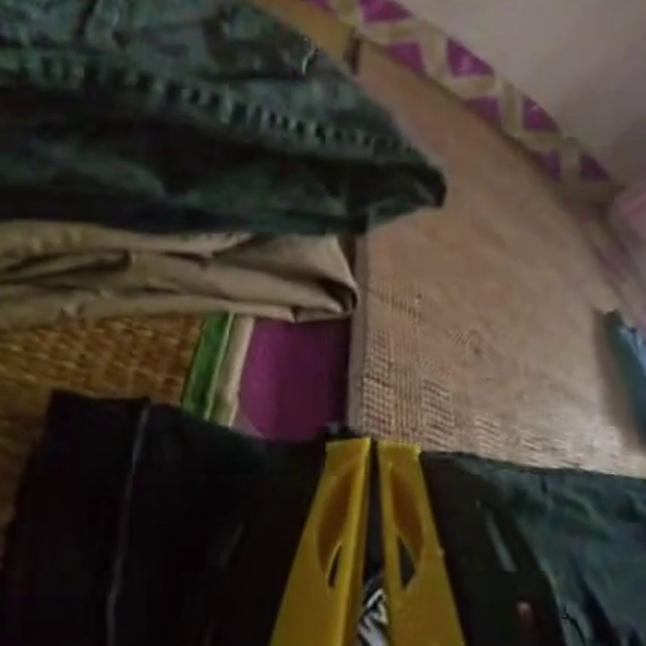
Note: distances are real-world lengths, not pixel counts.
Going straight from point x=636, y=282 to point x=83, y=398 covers 228 cm.
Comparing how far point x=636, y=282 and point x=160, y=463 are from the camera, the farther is point x=636, y=282.
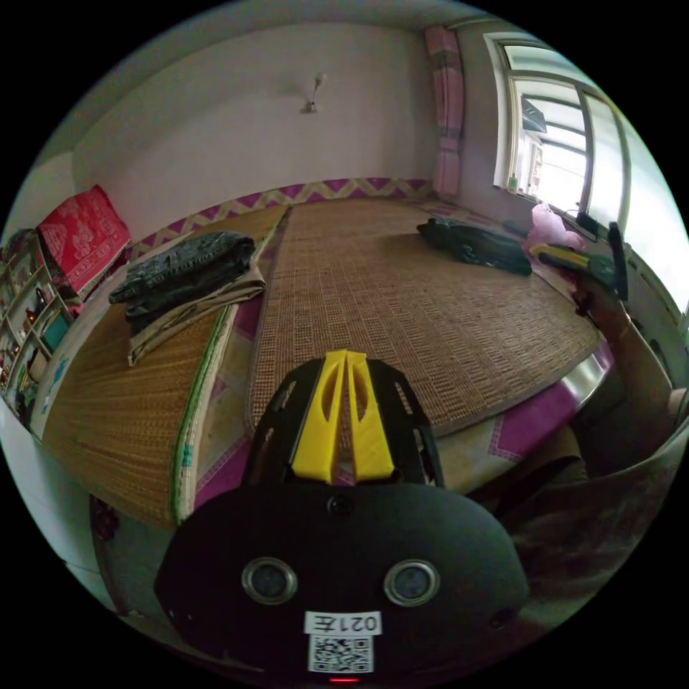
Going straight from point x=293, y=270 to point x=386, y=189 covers 220 cm.
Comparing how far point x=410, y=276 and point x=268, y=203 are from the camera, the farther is point x=268, y=203.
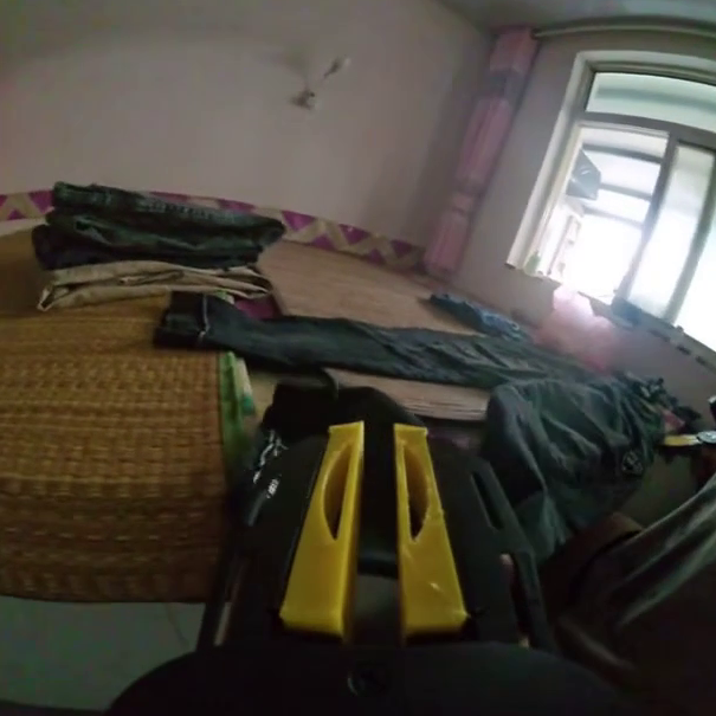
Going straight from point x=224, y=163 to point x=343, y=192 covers 98 cm.
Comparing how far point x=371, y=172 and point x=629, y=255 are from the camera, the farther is point x=371, y=172.
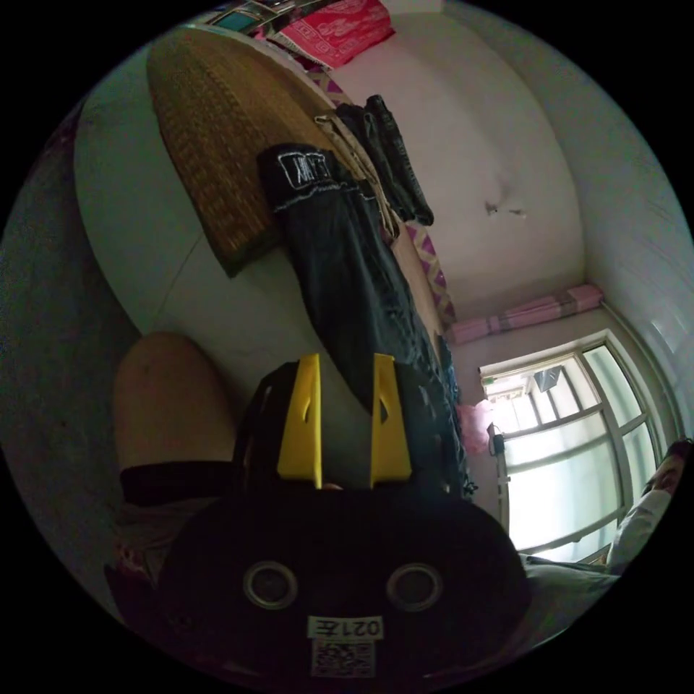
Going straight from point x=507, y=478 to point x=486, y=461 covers 28 cm.
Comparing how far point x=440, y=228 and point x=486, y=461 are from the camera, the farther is point x=440, y=228.
